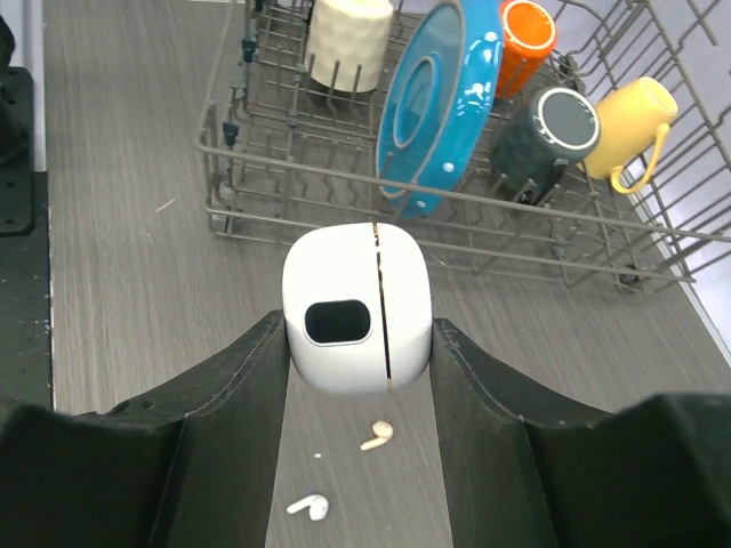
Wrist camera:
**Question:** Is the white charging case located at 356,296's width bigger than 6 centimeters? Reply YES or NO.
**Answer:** NO

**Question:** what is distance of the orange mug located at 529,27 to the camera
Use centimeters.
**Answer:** 53.7 centimeters

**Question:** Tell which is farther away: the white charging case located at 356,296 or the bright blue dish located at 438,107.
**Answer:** the bright blue dish

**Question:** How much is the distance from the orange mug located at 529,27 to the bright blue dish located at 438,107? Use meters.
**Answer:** 0.295 meters

